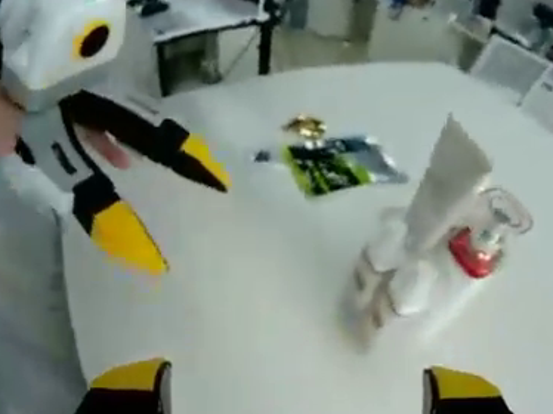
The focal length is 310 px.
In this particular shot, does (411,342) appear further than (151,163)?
No

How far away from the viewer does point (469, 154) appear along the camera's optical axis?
0.551 feet

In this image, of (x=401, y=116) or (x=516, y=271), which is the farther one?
(x=401, y=116)

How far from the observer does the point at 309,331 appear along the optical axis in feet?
0.874

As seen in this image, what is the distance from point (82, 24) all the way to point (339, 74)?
677 mm

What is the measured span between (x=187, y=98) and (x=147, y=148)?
429 mm

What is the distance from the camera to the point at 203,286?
11.70 inches

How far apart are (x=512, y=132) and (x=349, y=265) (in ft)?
2.073

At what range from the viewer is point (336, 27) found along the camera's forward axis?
126.92 inches

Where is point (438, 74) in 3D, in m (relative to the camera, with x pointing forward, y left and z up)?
(0.824, -0.495, 0.424)

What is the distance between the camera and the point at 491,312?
0.274 metres

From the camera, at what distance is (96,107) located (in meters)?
0.179

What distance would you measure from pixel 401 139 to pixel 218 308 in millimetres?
414

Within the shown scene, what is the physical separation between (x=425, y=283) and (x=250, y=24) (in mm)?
647

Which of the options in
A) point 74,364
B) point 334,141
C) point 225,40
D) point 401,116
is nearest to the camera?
point 74,364

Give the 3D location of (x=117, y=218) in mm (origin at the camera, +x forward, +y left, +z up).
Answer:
(154, 86, -5)

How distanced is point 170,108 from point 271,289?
421mm

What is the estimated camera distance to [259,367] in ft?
0.793

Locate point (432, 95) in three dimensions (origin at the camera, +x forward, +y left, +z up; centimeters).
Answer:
(68.4, -38.5, 28.7)

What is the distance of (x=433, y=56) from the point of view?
2.219 meters

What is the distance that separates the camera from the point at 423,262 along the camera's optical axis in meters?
0.186

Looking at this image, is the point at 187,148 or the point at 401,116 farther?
the point at 401,116

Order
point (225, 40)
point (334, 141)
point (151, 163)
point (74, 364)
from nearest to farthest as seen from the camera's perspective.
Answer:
point (74, 364) < point (151, 163) < point (334, 141) < point (225, 40)
